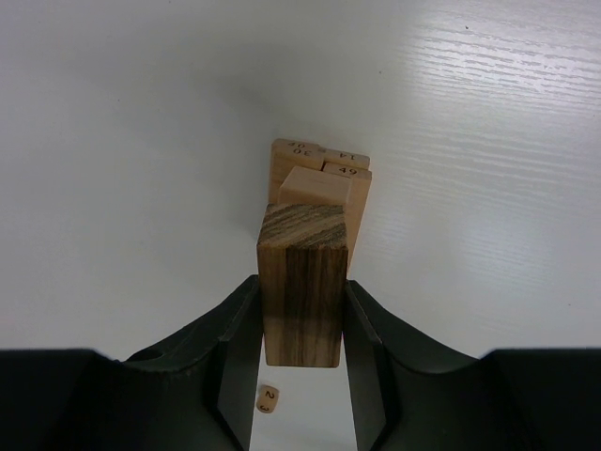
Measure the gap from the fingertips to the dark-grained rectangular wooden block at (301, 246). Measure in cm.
3 cm
